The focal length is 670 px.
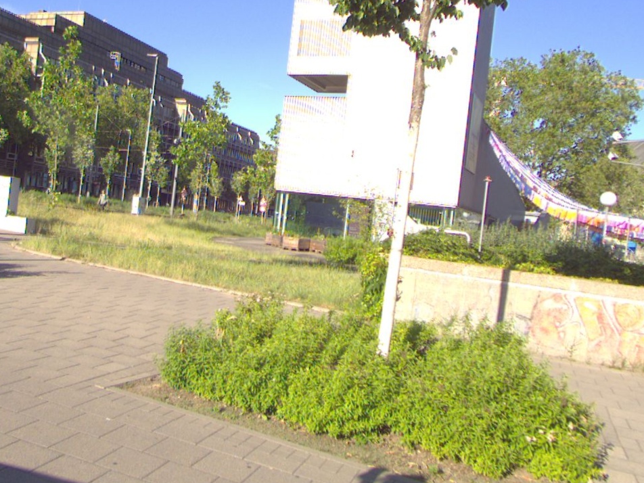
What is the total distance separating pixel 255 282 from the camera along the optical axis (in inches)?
433

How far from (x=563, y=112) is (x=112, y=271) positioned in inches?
2590

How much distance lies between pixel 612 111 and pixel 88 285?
7202 cm

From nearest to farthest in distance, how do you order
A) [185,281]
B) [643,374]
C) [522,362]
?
1. [522,362]
2. [643,374]
3. [185,281]

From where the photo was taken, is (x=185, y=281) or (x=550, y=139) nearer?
(x=185, y=281)

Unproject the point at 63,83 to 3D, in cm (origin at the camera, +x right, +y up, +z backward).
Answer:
(-1004, 591, -2453)

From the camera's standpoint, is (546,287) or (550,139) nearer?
(546,287)

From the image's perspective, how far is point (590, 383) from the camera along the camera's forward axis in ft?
24.1

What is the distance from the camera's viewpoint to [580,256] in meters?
15.3

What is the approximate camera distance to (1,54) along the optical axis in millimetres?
72169

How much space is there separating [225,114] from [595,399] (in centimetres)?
3370

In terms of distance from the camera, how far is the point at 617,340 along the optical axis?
8.41 meters

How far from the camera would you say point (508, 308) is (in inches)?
347

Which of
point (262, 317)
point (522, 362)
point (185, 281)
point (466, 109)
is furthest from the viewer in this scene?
point (466, 109)

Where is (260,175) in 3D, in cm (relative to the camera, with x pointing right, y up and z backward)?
(-437, 444, -4639)

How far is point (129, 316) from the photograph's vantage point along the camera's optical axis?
23.7 ft

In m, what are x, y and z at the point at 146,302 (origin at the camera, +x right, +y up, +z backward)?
(-2.20, -0.74, -8.16)

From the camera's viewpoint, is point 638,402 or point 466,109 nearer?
point 638,402

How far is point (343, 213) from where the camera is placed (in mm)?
24816

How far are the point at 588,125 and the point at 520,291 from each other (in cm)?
6579

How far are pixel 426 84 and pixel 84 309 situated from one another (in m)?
4.36

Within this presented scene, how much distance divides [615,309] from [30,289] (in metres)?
6.97

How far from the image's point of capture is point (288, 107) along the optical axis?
35.8 meters
